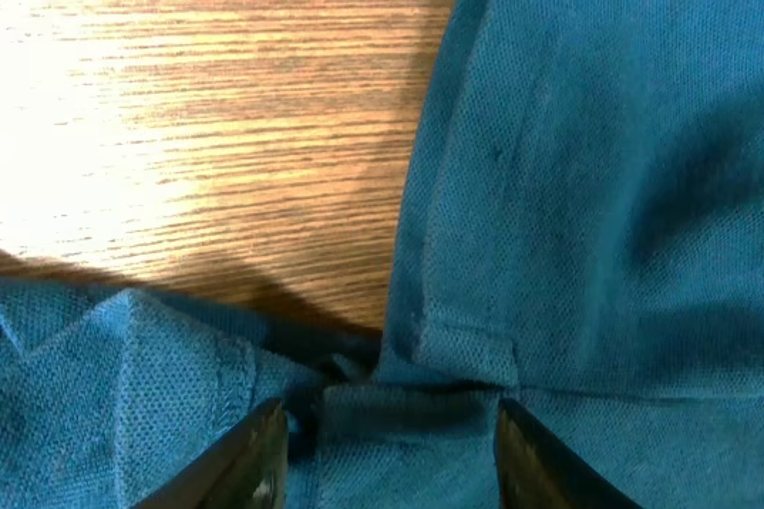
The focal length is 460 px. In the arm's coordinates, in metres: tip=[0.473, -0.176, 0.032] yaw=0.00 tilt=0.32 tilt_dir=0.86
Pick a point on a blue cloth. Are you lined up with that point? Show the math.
Blue cloth: at (619, 279)
Spot straight below the gripper: (383, 403)
Offset right in the picture ≈ 0.068 m
Offset up in the picture ≈ 0.022 m
Picture right, in the arm's axes = (cos(yaw), sin(yaw)) = (cos(0.00), sin(0.00)) = (1.000, 0.000)
Picture up, in the arm's axes = (-sin(yaw), cos(yaw)) = (0.000, 1.000)
Move = offset right · picture right + offset up · picture up = 0.068 · (1.000, 0.000) + 0.022 · (0.000, 1.000) = (0.068, 0.022) m
New position = tip + move = (0.473, -0.176) + (0.068, 0.022) = (0.541, -0.154) m
Length of the move = √(0.068² + 0.022²) = 0.071 m
Lined up (within 0.02 m)? 0.071 ≥ 0.02, so no
